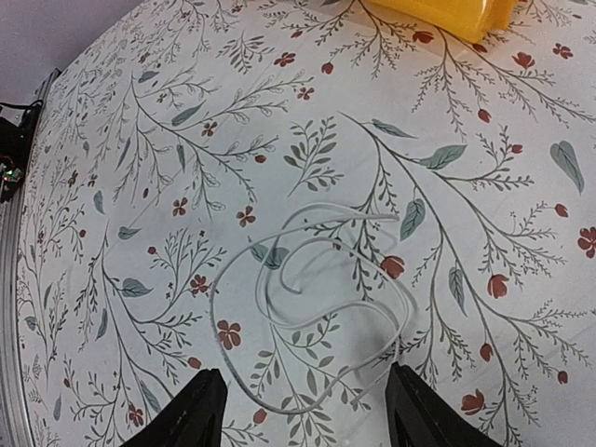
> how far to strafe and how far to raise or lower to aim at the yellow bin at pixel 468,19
right 0.098 metres / up 0.134 metres
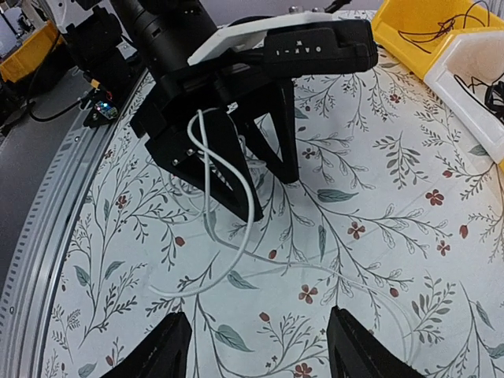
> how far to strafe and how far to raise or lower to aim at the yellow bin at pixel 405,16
right 0.206 metres / up 0.181 metres
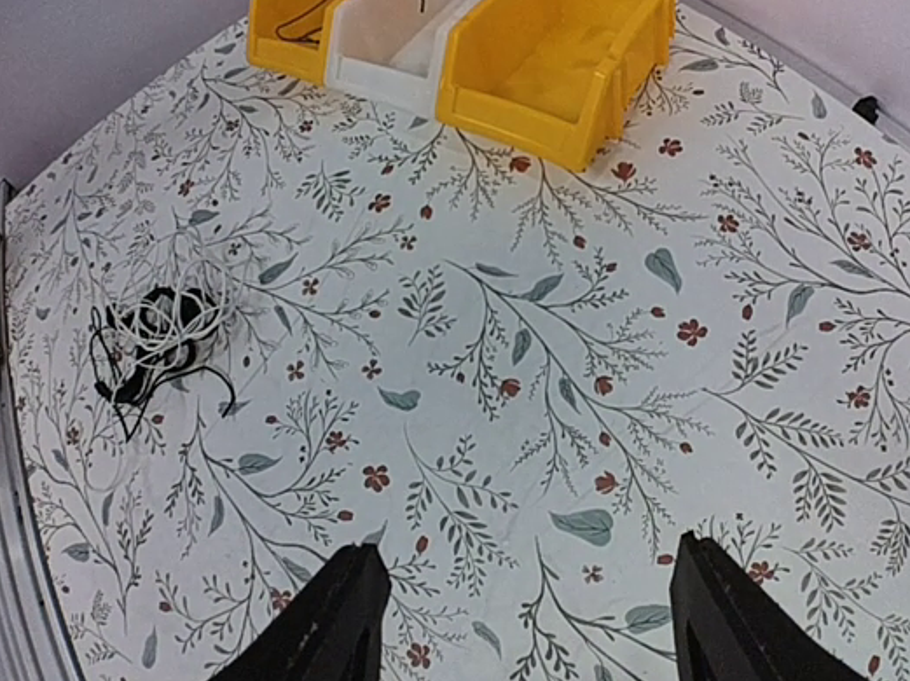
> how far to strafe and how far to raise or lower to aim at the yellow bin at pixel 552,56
right 0.029 metres / up 0.044 metres
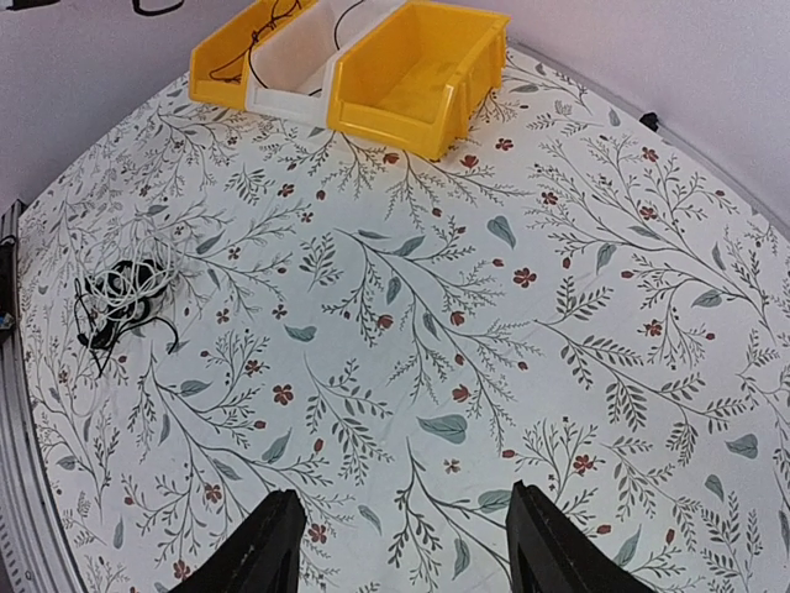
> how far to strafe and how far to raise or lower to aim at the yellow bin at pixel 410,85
right 0.016 metres / up 0.113 metres
